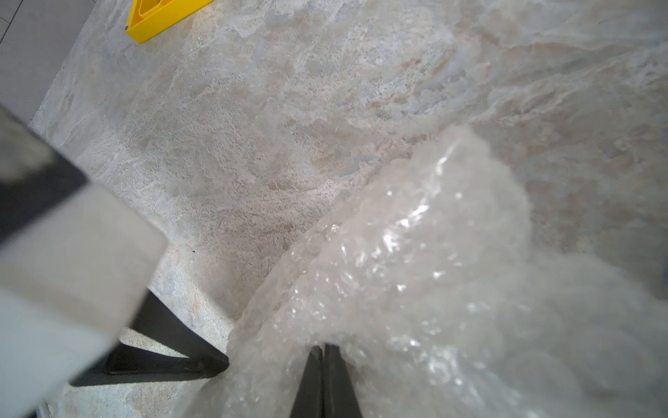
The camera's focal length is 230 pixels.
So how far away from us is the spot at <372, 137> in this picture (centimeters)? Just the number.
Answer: 16
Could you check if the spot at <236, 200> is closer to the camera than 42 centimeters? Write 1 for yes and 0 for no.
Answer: 1
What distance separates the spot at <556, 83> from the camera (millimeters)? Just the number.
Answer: 131
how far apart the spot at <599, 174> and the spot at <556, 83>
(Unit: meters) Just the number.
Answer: 0.05
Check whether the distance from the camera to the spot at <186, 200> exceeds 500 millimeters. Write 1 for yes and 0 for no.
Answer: 0
